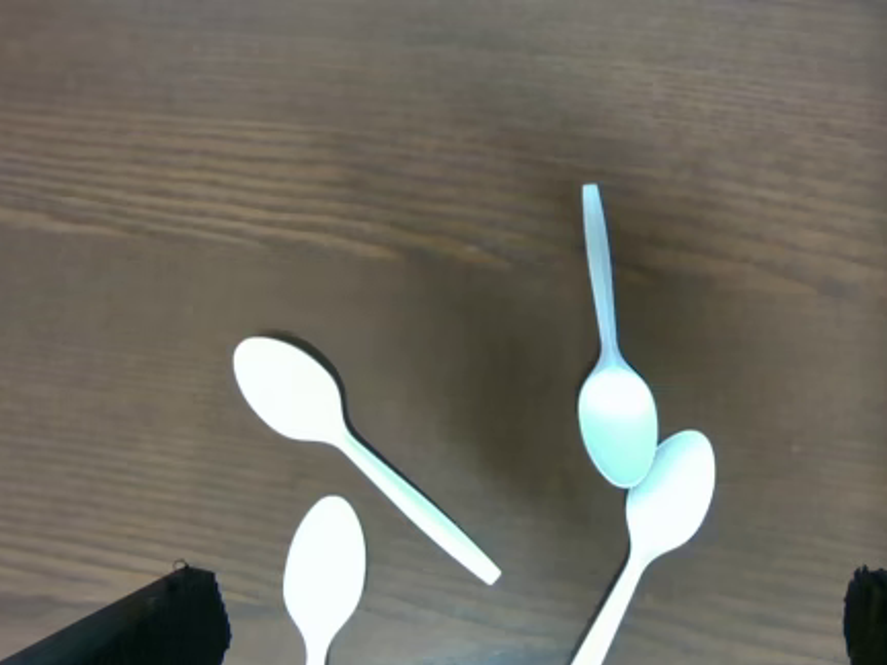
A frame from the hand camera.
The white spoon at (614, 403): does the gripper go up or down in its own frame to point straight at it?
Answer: Down
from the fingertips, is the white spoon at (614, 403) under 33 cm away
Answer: Yes
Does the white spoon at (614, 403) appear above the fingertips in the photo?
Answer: Yes
